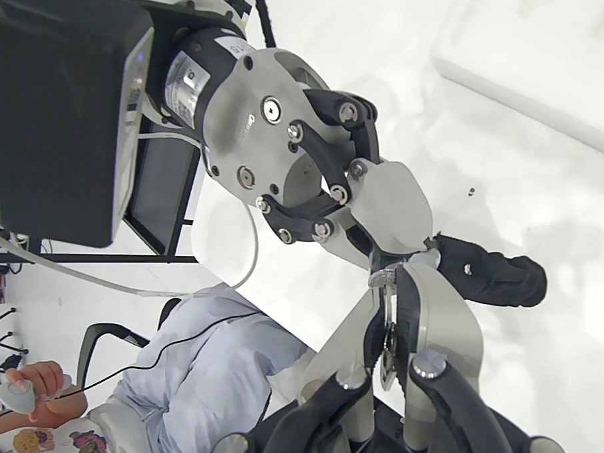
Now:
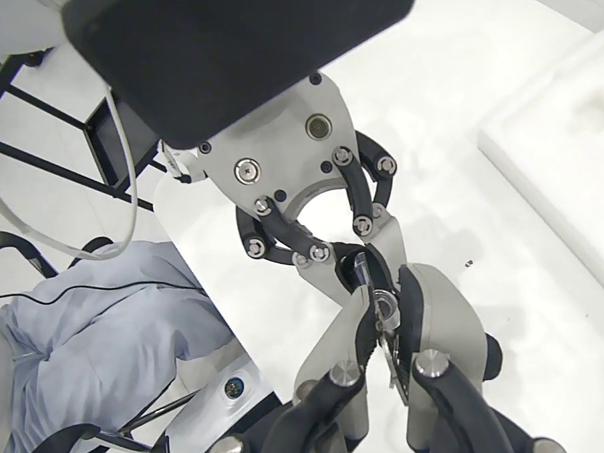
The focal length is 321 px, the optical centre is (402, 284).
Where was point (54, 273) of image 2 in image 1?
[147, 341]
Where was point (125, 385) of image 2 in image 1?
[234, 410]
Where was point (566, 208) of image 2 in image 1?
[543, 94]
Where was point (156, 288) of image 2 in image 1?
[227, 323]
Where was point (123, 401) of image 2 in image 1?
[237, 423]
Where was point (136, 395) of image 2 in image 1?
[246, 415]
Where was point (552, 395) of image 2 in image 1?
[597, 288]
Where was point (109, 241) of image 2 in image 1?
[178, 300]
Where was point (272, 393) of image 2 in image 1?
hidden
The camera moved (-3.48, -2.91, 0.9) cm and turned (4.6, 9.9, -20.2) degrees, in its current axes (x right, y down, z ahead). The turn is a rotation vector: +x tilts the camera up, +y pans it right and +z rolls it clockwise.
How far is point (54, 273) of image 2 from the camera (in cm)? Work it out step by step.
Match in image 1: (147, 341)
Lens distortion: too large to triangulate
Depth ≈ 72.8 cm
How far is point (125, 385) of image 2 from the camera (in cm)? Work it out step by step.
Match in image 1: (234, 410)
Lens distortion: too large to triangulate
Depth ≈ 59.7 cm
